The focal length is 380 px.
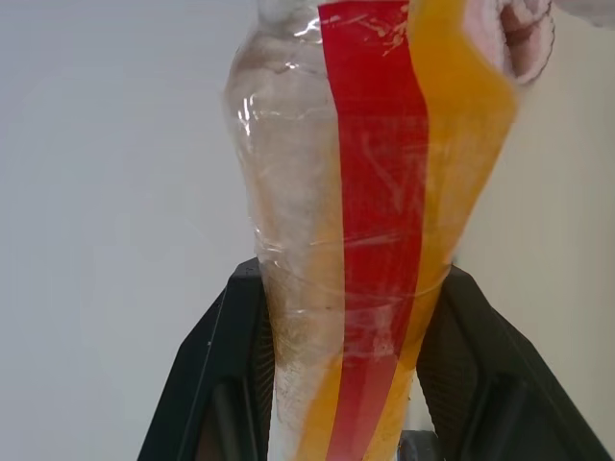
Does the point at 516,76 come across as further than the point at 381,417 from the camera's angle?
Yes

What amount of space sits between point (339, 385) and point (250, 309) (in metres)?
0.03

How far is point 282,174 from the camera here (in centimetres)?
6.3

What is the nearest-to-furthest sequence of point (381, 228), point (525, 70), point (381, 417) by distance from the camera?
point (381, 228), point (381, 417), point (525, 70)

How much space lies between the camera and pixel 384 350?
0.238 ft

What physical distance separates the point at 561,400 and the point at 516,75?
0.38m

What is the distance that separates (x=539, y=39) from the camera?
332mm

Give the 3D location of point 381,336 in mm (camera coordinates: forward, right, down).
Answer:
(71, 14, 20)

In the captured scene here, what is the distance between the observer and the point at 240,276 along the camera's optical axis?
7.6 cm

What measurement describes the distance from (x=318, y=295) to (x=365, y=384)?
2.5 centimetres

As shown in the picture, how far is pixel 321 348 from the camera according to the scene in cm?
7.3

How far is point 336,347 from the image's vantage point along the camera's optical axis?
0.07m

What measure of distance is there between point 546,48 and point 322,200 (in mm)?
367

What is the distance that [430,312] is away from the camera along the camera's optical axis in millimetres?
71

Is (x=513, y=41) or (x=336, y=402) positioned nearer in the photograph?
(x=336, y=402)

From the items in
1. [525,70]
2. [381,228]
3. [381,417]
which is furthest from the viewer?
[525,70]

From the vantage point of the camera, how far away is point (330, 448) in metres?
0.09

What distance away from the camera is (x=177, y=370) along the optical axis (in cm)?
6.1

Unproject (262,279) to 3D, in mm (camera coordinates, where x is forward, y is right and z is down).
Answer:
(73, -8, 9)

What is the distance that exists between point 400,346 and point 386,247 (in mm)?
23

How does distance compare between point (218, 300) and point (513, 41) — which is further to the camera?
point (513, 41)

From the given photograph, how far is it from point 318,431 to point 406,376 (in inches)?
1.01

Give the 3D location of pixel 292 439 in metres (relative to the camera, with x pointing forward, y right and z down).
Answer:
(0.091, -0.003, 0.051)
